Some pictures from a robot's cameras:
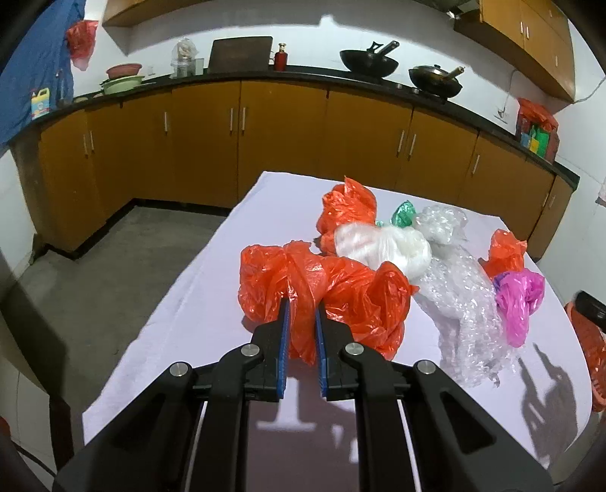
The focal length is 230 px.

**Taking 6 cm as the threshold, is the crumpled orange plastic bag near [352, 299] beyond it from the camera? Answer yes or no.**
Yes.

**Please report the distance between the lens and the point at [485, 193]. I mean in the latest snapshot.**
96.8 cm.

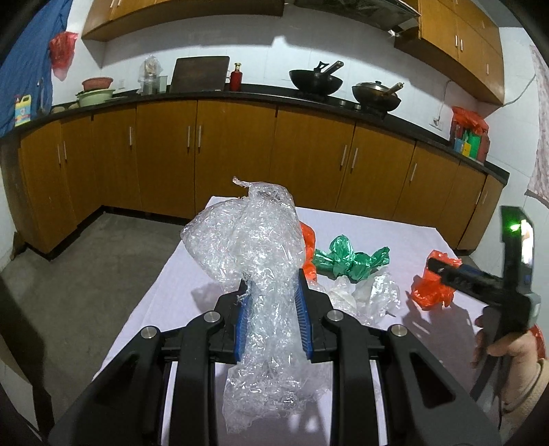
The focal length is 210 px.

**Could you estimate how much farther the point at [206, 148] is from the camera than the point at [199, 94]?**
14.0 cm.

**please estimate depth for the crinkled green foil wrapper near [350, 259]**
27.8 cm.

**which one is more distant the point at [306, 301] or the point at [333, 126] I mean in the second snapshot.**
The point at [333, 126].

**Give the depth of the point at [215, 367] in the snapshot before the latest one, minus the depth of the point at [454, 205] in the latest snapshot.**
-99.0 cm.

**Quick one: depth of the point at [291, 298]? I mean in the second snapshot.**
11.0 cm.

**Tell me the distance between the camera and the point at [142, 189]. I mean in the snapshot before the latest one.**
115.3 cm.

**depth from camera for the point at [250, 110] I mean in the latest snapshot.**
86.8 cm.

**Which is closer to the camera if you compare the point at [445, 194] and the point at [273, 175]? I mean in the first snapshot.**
The point at [273, 175].

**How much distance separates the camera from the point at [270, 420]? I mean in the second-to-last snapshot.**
12.0 cm.

